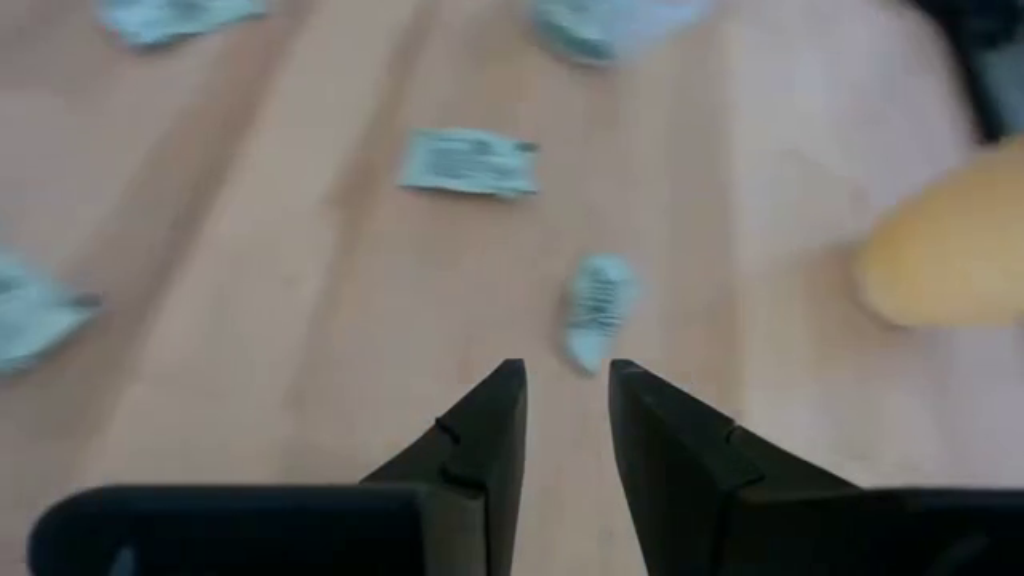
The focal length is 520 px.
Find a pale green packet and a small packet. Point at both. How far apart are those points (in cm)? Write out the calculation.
Pale green packet: pixel (44, 311), depth ≈ 14.2 cm
Small packet: pixel (464, 160), depth ≈ 21.8 cm
Gap in the image plane ≈ 12.5 cm
Depth gap = 21.8 - 14.2 = 7.6 cm
Total distance = sqrt(gap in the image plane^2 + depth gap^2) = sqrt(12.5^2 + 7.6^2) = 14.6 cm
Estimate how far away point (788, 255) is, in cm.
29.6
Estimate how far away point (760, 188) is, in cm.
30.9
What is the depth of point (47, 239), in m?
0.152
